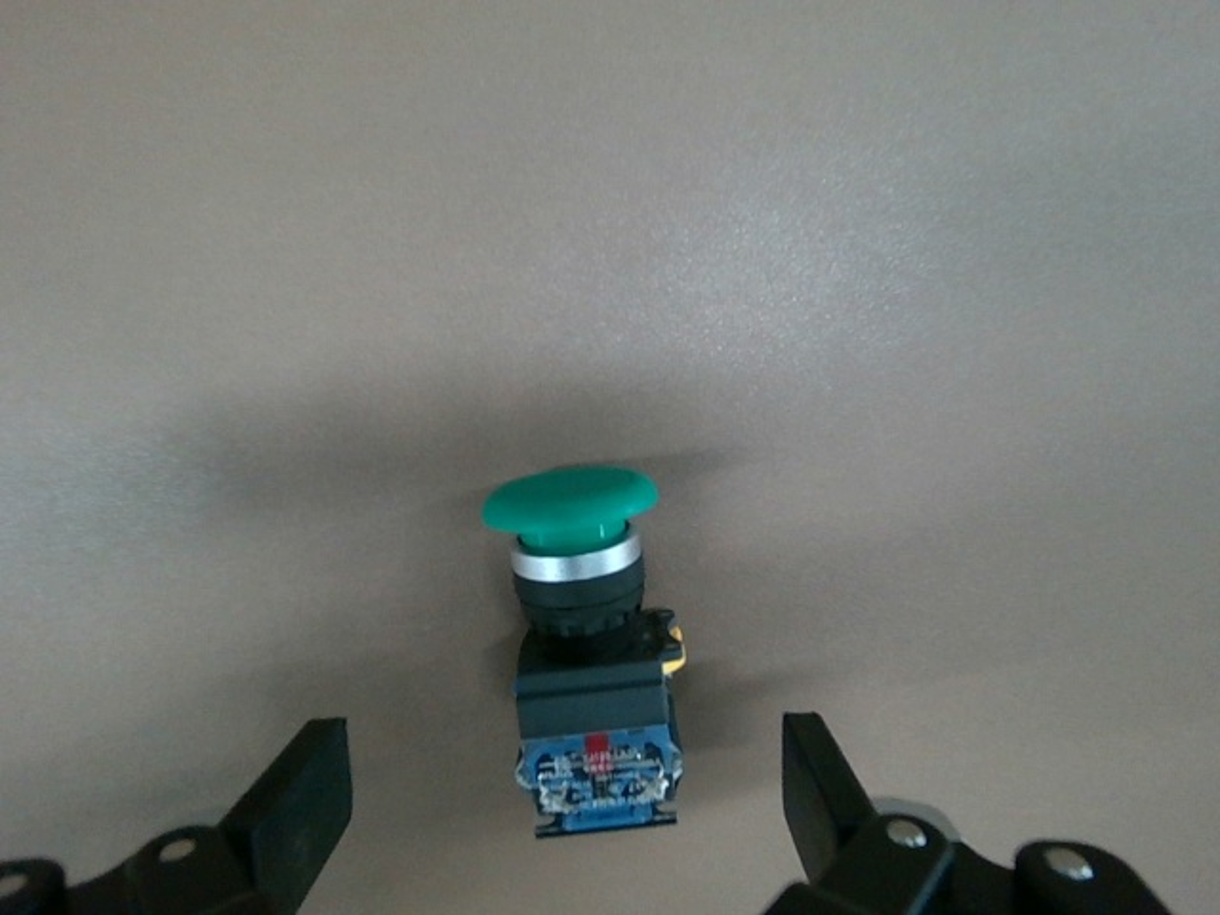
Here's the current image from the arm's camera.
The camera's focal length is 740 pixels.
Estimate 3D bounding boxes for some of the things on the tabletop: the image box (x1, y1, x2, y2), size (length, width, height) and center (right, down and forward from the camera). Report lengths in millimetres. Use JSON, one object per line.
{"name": "green push button switch", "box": [482, 467, 658, 557], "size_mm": [39, 17, 25], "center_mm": [-9, 12, 173]}

